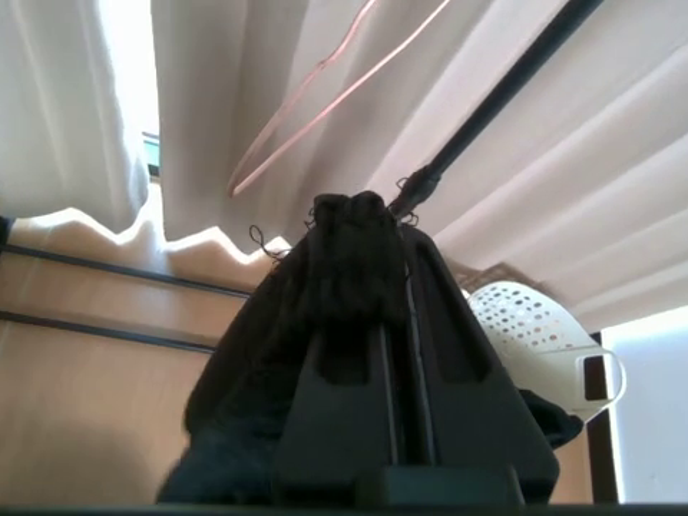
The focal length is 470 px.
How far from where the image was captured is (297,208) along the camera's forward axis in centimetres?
115.6

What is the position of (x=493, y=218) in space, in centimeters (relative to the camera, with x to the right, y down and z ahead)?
(33.6, -8.7, 102.8)

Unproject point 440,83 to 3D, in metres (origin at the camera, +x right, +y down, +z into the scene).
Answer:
(0.139, -0.248, 0.658)

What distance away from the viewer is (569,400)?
1162 millimetres

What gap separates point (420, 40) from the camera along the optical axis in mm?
628

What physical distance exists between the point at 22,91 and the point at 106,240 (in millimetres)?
492

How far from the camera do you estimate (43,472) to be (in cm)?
100.8

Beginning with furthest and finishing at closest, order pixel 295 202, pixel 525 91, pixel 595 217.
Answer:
pixel 295 202 → pixel 595 217 → pixel 525 91

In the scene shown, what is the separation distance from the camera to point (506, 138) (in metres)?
0.777

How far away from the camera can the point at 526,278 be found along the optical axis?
125.4cm

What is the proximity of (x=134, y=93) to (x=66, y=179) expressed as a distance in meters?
0.398

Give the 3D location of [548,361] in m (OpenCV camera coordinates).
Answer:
(0.569, 0.289, 1.272)

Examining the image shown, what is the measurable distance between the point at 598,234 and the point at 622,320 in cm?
55.8

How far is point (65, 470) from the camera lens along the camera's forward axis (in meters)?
1.020

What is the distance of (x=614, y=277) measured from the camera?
1.182 metres

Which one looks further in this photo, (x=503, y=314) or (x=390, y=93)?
(x=503, y=314)

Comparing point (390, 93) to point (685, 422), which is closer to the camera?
point (390, 93)

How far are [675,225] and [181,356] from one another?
116.4 centimetres

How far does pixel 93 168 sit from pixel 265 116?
45.0 centimetres

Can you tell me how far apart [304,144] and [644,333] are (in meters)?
1.185

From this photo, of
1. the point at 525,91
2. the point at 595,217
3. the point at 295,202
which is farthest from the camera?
the point at 295,202

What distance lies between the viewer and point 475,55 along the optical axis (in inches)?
24.49
